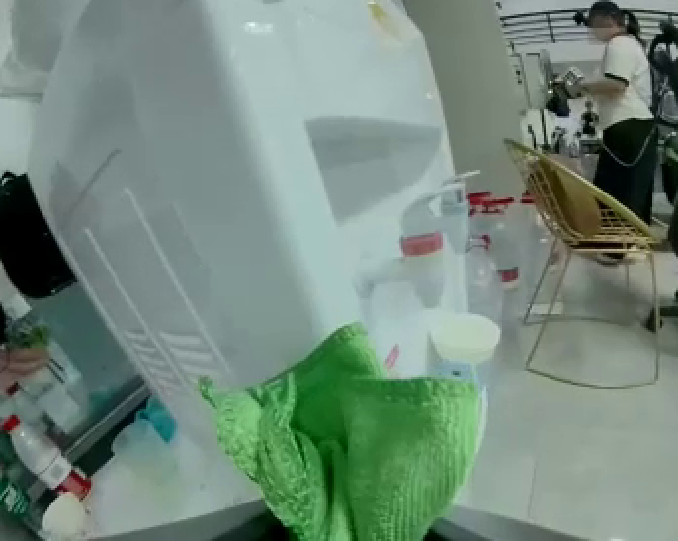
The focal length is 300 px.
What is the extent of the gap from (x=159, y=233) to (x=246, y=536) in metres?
0.124

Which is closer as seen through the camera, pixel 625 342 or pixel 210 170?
pixel 210 170

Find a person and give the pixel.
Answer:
(625, 81)

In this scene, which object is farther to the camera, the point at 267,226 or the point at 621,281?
the point at 621,281

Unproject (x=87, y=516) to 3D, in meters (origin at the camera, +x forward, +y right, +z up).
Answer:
(0.313, -0.458, -0.393)

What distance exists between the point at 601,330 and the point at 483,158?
0.949 metres

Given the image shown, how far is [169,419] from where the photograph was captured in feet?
1.641

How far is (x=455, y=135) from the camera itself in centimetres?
141.0

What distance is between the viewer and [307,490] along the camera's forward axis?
59 mm

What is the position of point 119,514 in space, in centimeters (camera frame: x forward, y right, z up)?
(31.8, -37.7, -37.4)

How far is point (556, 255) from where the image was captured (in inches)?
42.89

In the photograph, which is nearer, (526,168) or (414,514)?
(414,514)

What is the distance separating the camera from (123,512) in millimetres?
323

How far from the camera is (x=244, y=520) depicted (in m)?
0.061

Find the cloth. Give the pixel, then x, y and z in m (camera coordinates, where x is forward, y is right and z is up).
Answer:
(354, 486), at (0.061, 0.004, -0.053)

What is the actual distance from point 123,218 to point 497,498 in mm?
790

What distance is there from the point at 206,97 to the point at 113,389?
86.6 cm

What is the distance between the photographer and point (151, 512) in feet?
1.049

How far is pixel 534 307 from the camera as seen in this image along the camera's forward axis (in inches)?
44.32
